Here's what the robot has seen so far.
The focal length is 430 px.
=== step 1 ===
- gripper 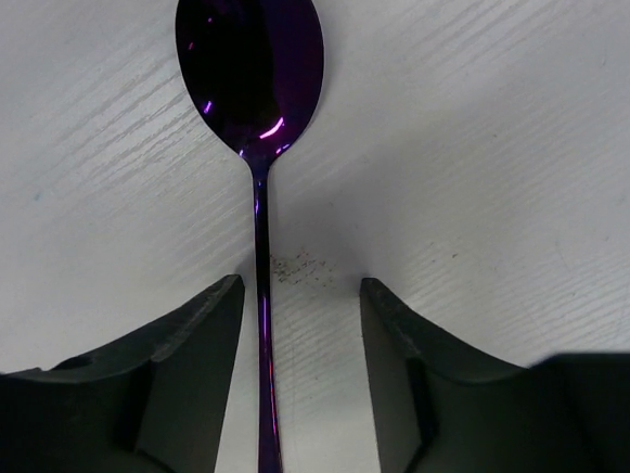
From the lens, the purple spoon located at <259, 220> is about fourteen centimetres away.
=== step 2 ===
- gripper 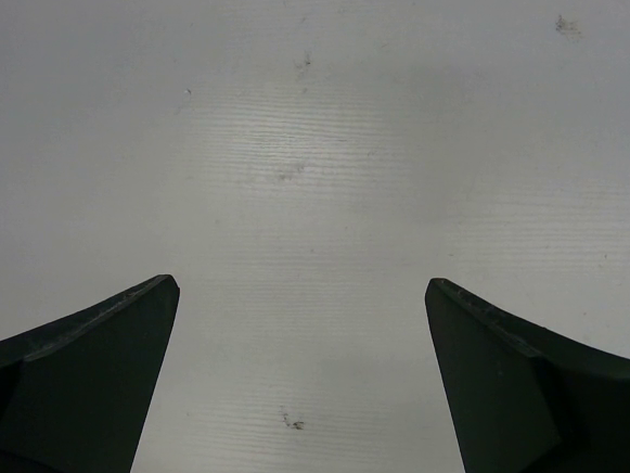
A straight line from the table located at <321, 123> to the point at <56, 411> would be twenty-seven centimetres long.
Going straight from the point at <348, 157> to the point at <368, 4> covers twelve centimetres.
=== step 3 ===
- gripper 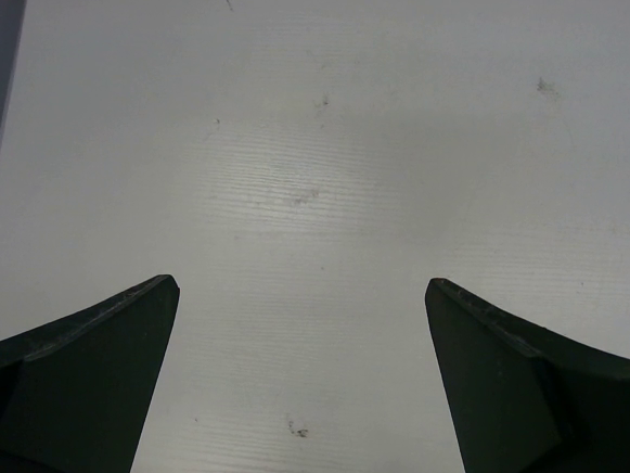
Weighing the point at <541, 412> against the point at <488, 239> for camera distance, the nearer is the point at <541, 412>.
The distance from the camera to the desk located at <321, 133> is thirty-seven centimetres.
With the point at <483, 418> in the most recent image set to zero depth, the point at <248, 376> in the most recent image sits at twenty-four centimetres.
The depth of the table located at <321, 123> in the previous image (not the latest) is thirty-two centimetres.
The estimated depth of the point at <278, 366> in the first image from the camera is sixteen centimetres.
